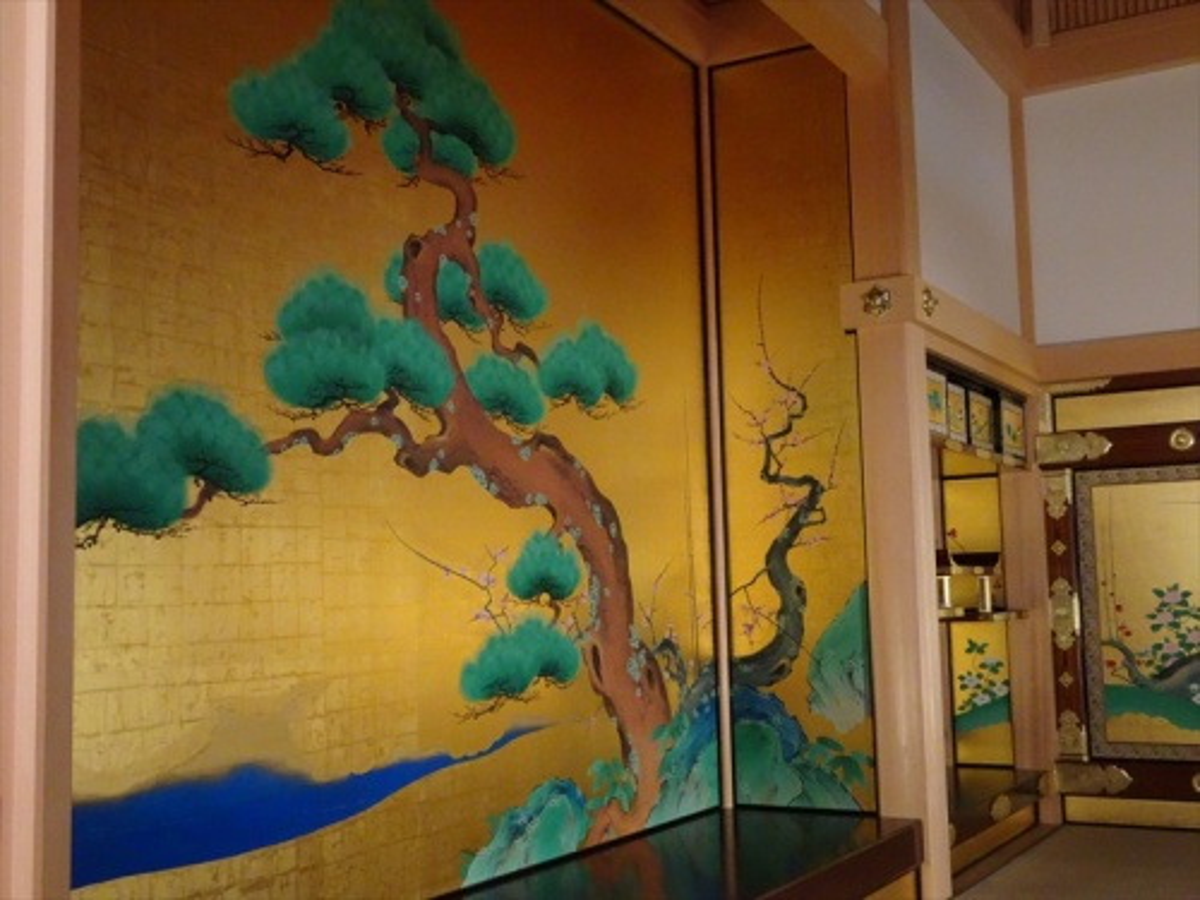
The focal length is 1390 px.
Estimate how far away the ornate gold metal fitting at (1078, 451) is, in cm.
685.9
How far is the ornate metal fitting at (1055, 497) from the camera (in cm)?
671.0
